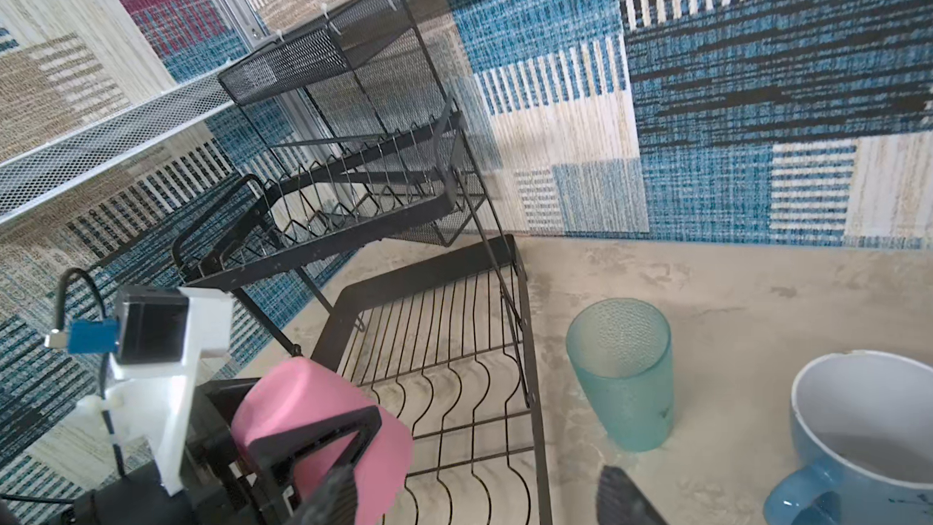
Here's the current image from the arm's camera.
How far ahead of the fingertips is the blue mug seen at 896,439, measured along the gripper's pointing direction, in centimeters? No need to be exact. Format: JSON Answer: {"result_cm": 13}
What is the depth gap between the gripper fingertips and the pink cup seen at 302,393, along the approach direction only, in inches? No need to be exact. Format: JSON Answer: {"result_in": 5}
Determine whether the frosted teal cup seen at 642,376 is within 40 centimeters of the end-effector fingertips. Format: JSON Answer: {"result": true}
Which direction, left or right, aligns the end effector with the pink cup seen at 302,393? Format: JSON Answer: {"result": "left"}
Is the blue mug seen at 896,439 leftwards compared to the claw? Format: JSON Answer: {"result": false}
